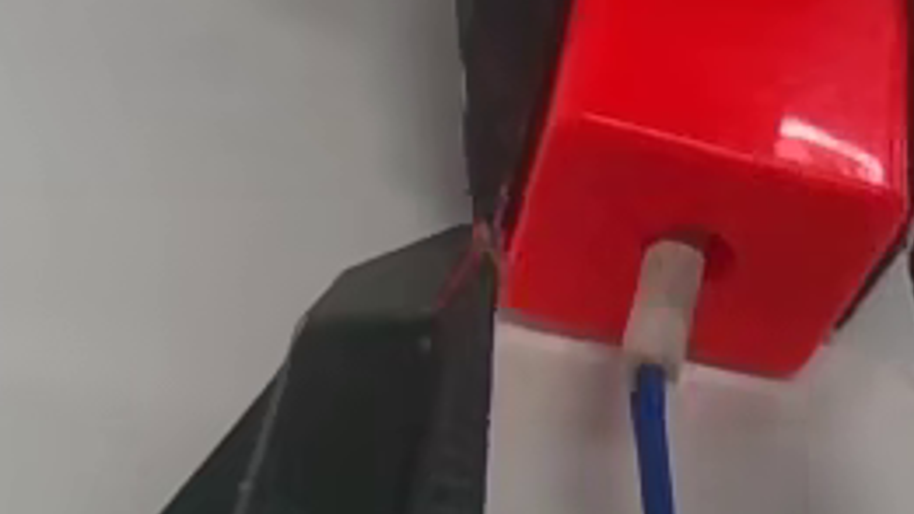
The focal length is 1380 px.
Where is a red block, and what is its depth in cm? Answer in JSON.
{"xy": [716, 124], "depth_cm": 10.5}
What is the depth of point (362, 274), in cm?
8.5
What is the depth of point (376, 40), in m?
0.141
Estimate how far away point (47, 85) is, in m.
0.131
